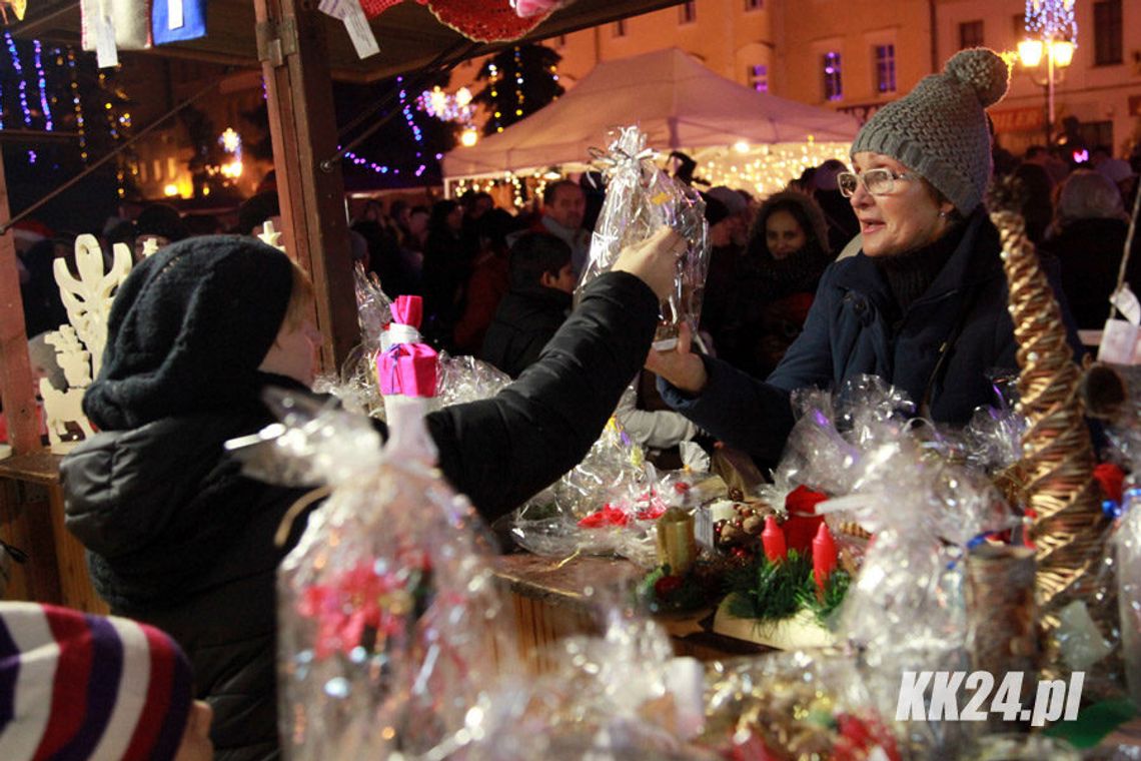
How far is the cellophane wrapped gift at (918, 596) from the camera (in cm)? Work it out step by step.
Edge pixels: (952, 460), (918, 757)
True size ≈ 36.9 cm
Size in the image = sqrt((952 - 918)^2 + (757 - 460)^2) = 299 px
Focal length ≈ 1040 px
Depth = focal length * true size / size in the image = 1040 * 36.9 / 299 = 128.3 cm
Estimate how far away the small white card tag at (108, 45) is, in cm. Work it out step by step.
Edge pixels: (102, 15), (108, 68)
True size ≈ 17.2 cm
Size in the image = sqrt((108 - 102)^2 + (68 - 15)^2) = 53 px
Depth = focal length * true size / size in the image = 1040 * 17.2 / 53 = 337.5 cm
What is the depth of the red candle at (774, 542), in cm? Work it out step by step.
Edge pixels: (768, 515), (778, 562)
True size ≈ 9.9 cm
Size in the image = sqrt((778 - 768)^2 + (562 - 515)^2) = 48 px
Depth = focal length * true size / size in the image = 1040 * 9.9 / 48 = 214.5 cm
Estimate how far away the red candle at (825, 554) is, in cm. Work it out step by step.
Edge pixels: (822, 522), (822, 592)
True size ≈ 13.4 cm
Size in the image = 592 - 522 = 70 px
Depth = focal length * true size / size in the image = 1040 * 13.4 / 70 = 199.1 cm
